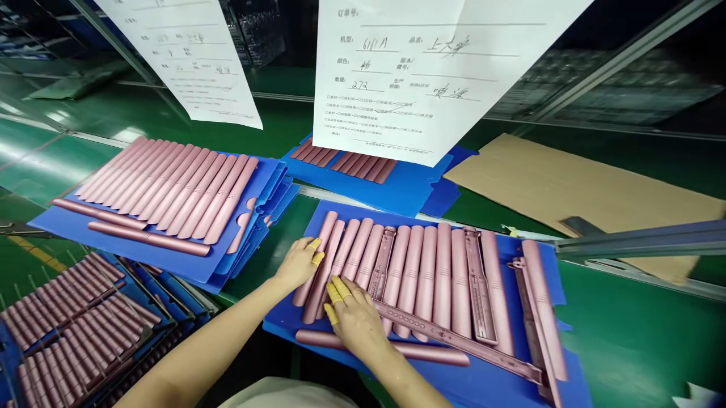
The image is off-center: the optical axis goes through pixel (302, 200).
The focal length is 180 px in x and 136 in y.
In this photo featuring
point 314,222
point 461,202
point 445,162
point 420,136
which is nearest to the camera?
point 420,136

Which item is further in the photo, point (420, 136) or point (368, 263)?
point (368, 263)

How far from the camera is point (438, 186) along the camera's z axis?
0.53 m

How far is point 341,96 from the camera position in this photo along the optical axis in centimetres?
17.3

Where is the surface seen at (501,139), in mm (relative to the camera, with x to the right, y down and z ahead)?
(674, -273, 609)

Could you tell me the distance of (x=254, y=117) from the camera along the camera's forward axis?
9.79 inches

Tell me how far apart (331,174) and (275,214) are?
0.26 m

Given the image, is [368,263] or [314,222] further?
[314,222]

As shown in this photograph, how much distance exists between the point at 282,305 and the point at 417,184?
0.55 m

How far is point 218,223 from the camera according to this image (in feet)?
1.23

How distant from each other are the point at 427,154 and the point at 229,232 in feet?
1.21

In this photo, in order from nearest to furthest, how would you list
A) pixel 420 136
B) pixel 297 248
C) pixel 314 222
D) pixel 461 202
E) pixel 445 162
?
pixel 420 136, pixel 297 248, pixel 314 222, pixel 461 202, pixel 445 162

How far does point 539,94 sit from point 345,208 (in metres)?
0.83

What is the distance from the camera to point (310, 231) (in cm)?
43.9

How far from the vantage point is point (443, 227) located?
40.2 cm

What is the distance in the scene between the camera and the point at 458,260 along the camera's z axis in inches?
14.47

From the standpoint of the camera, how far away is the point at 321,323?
338mm

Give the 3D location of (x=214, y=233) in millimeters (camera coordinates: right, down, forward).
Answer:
(-180, 90, 365)

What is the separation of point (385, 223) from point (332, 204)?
0.465 feet

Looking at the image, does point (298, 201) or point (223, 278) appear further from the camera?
point (298, 201)

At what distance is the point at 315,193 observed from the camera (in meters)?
0.56

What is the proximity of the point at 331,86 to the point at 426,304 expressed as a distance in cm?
48.5

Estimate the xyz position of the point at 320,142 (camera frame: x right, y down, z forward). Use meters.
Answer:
(0.022, -0.097, 0.228)
